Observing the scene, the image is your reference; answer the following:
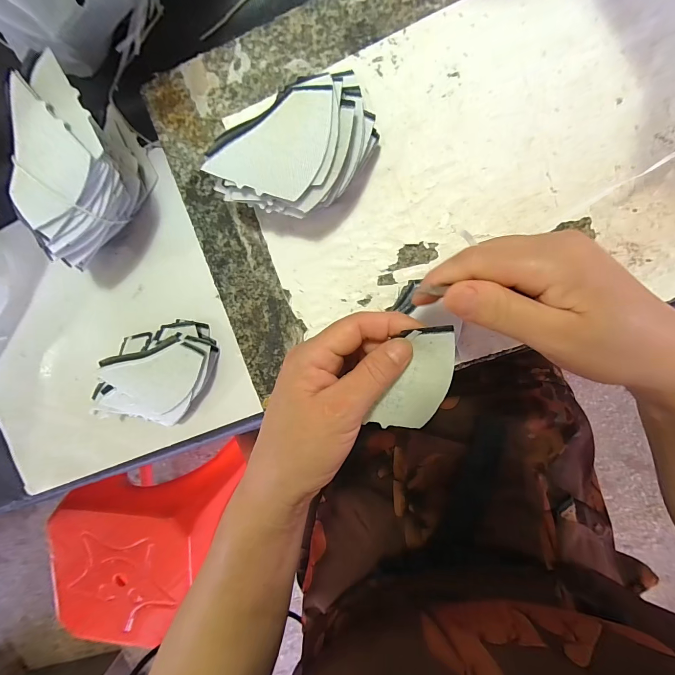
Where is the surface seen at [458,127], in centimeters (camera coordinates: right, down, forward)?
(9.1, -15.7, 25.0)

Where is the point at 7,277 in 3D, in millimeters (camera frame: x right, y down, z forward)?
(-306, -56, 330)

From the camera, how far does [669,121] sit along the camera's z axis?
23.0cm

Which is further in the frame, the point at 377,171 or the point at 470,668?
the point at 377,171

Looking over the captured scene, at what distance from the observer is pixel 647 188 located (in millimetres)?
237

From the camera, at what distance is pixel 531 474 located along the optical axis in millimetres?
332

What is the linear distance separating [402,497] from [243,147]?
0.324 metres

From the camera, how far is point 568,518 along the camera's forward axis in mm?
302

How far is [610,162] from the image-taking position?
0.238m

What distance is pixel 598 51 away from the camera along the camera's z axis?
0.753 ft

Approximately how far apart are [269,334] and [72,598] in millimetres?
838

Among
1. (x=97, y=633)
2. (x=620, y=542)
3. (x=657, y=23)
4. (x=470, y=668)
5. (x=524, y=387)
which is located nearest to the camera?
(x=470, y=668)

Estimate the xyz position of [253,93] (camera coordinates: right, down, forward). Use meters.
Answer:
(-0.064, -0.189, 0.267)

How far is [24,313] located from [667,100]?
1.898 feet

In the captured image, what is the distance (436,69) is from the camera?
0.247m

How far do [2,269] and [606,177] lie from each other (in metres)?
0.511

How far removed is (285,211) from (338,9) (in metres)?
0.157

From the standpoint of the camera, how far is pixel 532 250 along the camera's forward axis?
16.5cm

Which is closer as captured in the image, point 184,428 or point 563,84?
point 563,84

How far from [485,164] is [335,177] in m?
0.116

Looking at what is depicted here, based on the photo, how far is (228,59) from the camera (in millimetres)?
266

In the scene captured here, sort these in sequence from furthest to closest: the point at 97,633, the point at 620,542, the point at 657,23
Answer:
the point at 97,633 → the point at 620,542 → the point at 657,23

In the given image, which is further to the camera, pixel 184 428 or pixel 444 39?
pixel 184 428
